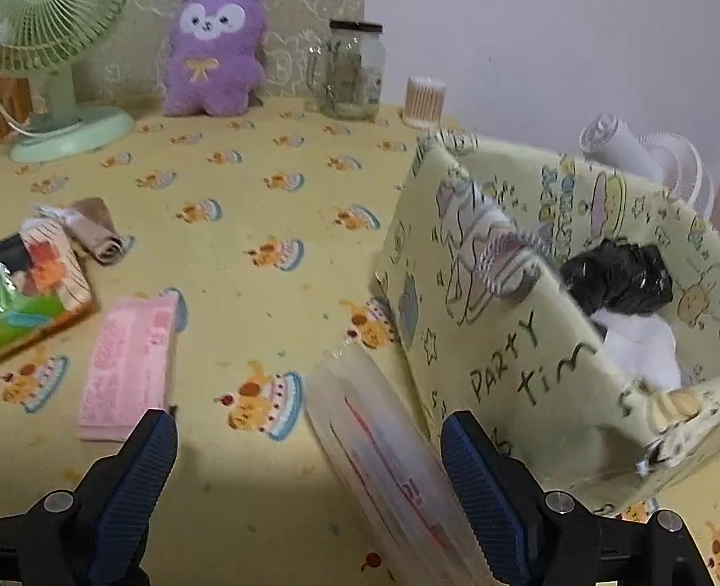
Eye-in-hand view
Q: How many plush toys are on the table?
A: One
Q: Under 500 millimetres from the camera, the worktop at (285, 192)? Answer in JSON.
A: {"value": true}
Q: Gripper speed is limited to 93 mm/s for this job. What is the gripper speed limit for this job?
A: The gripper speed limit is 93 mm/s.
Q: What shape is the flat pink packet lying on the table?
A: Rectangular
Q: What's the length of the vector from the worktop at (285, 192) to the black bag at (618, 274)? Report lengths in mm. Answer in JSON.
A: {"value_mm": 258}
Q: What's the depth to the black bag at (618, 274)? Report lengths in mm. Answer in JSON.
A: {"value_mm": 195}
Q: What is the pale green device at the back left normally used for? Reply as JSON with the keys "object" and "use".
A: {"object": "fan", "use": "blowing air to cool people or a room"}
